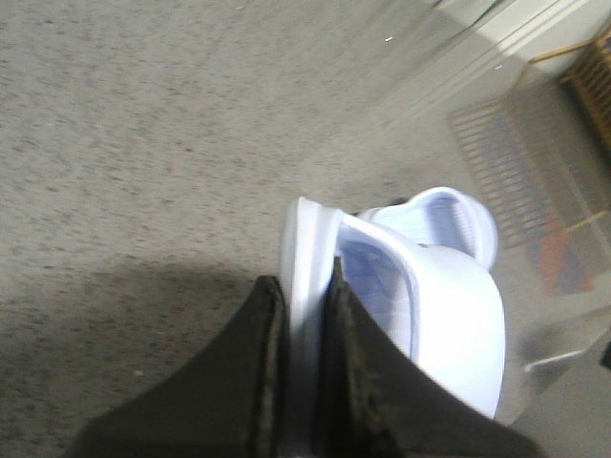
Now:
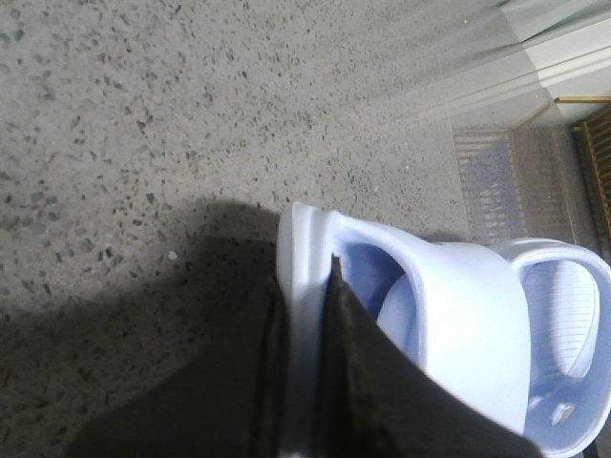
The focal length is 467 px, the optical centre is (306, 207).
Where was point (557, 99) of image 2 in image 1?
[531, 60]
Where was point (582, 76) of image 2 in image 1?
[546, 33]
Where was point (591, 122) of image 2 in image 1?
[577, 69]
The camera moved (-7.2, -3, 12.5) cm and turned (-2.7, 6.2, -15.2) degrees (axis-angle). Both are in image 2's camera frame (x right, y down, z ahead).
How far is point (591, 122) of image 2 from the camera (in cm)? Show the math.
In image 1: (577, 69)
Lens distortion: small
Without the rotation = (577, 69) rotated by (2.7, -6.2, 15.2) degrees = (544, 120)
Shift in x = 544 − 591 = -47 px
Pixels from centre = 544 − 306 = 238 px
Depth = (focal length × move right − pixels from centre × move ahead) / shift = (467 × (-7.2) − 238 × 12.5) / (-47) = (-3362.4 − 2975) / (-47) = -6337.4 / (-47) = 134.8 cm
